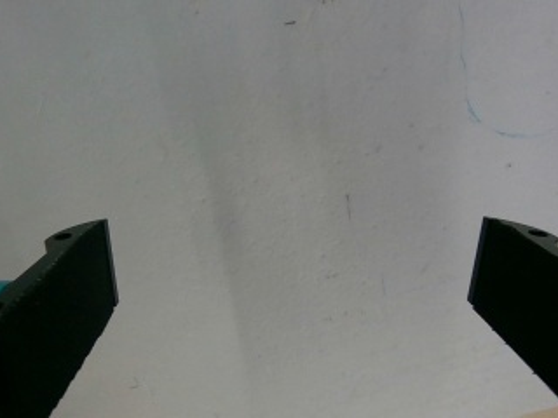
**Question:** How far from the camera would you say the surface at column 203, row 105 is (inches)? Digits only.
**Answer:** 6.5

**Question:** Which one is closer up, the surface at column 363, row 260 or the surface at column 513, row 277?
**Answer:** surface at column 513, row 277

**Question:** what is distance between the surface at column 295, row 47 and the surface at column 150, row 21
I need it in inches. Digits only.
**Answer:** 2.4

**Question:** Guess how far the surface at column 77, row 155 is from the lens. I need it in inches. Digits only.
**Answer:** 6.5

**Question:** For this image, determine the depth of the surface at column 150, row 21. I need it in inches. Digits only.
**Answer:** 6.0

**Question:** From this vantage point, how far off is the surface at column 523, row 98 (inches)? Digits only.
**Answer:** 7.4

**Question:** Q: distance between the surface at column 363, row 260 and the surface at column 77, row 155 (inches)? Digits only.
**Answer:** 5.9

